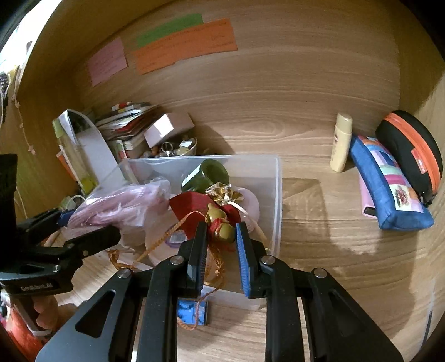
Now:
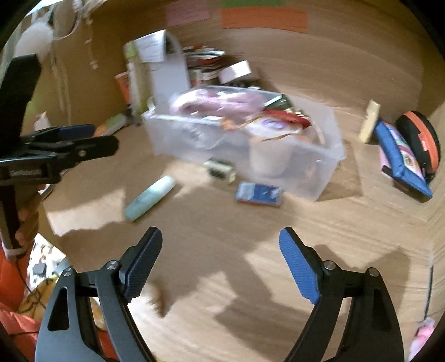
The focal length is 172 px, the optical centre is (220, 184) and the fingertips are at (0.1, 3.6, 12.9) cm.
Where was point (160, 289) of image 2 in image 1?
out of view
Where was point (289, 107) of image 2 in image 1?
[213, 183]
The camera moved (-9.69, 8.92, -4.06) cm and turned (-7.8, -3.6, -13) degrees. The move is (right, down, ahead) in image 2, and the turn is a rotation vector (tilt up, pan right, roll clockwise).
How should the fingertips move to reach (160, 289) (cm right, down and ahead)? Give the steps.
Match in image 1: out of view, so can't triangulate
Depth by eye ≈ 12.7 cm
Right of the camera ≈ -5.4 cm
Down from the camera ≈ 9.4 cm
From the fingertips = (right, down, depth) − fingertips = (-5.4, 9.4, 12.7) − (0.1, 3.6, 12.9) = (-5.5, 5.8, -0.2) cm
If I closed now, would that point be between the fingertips? no
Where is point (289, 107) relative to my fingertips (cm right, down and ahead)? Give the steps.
Match in image 1: (213, 183)
Lens distortion: too large to triangulate
Depth by eye ≈ 23.1 cm
Right of the camera ≈ 10.8 cm
Down from the camera ≈ -12.0 cm
From the fingertips = (right, down, depth) − fingertips = (10.8, -12.0, 23.1) − (0.1, 3.6, 12.9) = (10.7, -15.6, 10.2) cm
If I closed now, would that point be between the fingertips? no
